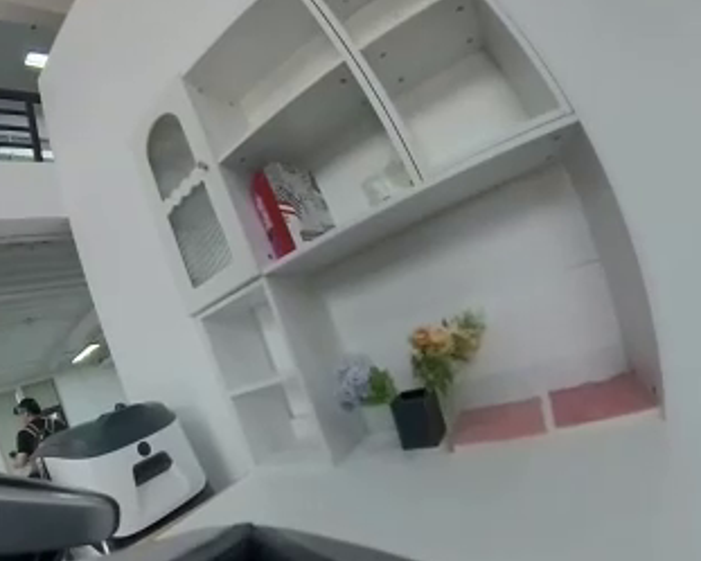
How far is the spot at (x=406, y=429) located from the spot at (x=89, y=332), in centimetres? Leave out the unit.
=> 446.6
Between the spot at (x=260, y=408) and the spot at (x=386, y=140), how far is it, in centimetres? Leave out the unit.
=> 85.7
So how far away from us is the spot at (x=39, y=98) in this picture, in centimetres? Leave out the unit.
=> 196.0
How far into the scene is the spot at (x=260, y=408), counting from the camera, in centimetres? Leave out the unit.
=> 98.0
